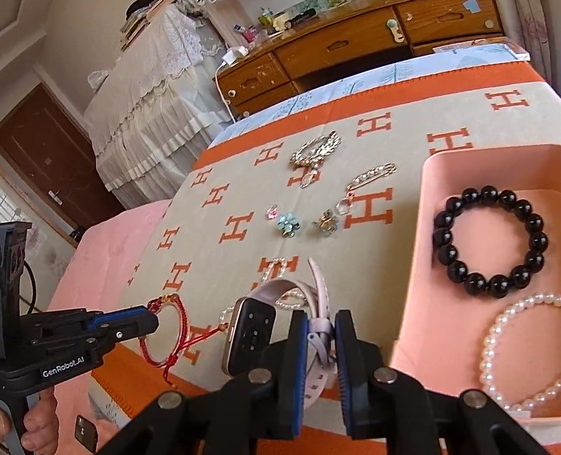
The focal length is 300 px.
Query: Depth to the surface at column 238, row 30, please. Answer in inches.
Result: 50.0 inches.
Query: What's the camera depth reading for the surface at column 236, row 157, in inches?
Result: 20.3 inches.
Query: How far is the surface at column 304, row 117 from where the picture was taken, in inches?
Result: 18.6 inches.
Query: Which is the more distant of the surface at column 264, row 318 and the surface at column 429, row 216?
Result: The surface at column 429, row 216.
Query: Now determine: the surface at column 317, row 452 or the surface at column 178, row 216, which is farther from the camera?
Result: The surface at column 178, row 216.
Query: I want to know how far the surface at column 264, row 318 is from the surface at column 236, row 157. Answer in inches.
Result: 16.2 inches.
